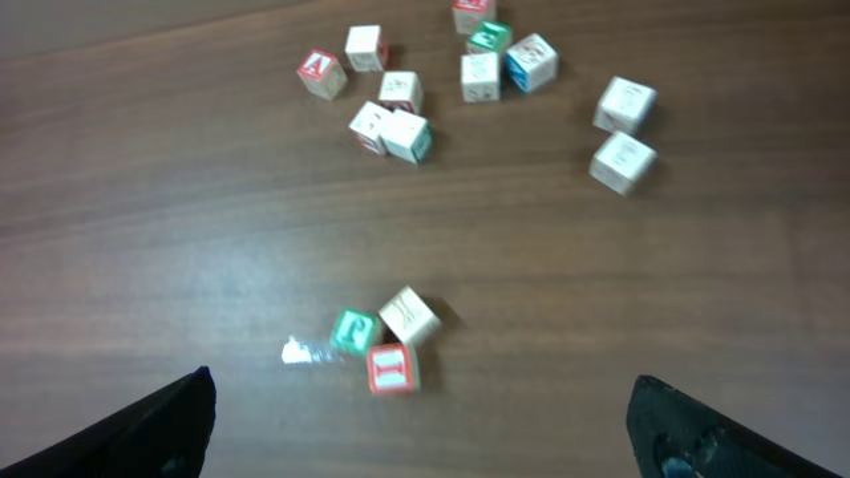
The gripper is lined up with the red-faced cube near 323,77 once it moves 10 cm left and 4 cm up.
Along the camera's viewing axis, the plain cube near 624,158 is 32 cm out.
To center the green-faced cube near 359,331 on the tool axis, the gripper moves 5 cm left and 12 cm down.
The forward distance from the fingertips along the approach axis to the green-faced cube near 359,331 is 19 cm.
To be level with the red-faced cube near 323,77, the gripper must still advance 36 cm.
